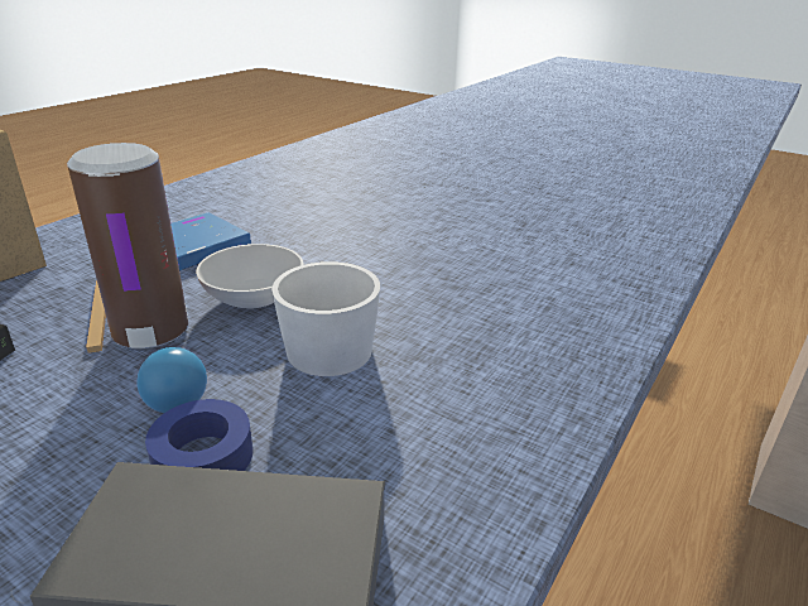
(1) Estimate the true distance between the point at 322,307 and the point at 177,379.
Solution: 12.7 cm
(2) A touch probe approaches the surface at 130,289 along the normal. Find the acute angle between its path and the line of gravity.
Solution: 90°
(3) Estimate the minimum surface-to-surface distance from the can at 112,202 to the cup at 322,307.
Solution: 7.2 cm
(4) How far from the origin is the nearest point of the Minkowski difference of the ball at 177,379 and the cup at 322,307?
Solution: 5.5 cm
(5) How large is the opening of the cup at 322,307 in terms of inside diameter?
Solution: 6.4 cm
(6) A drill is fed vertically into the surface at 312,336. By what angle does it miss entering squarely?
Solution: 84°
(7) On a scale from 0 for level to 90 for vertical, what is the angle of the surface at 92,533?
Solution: 0°
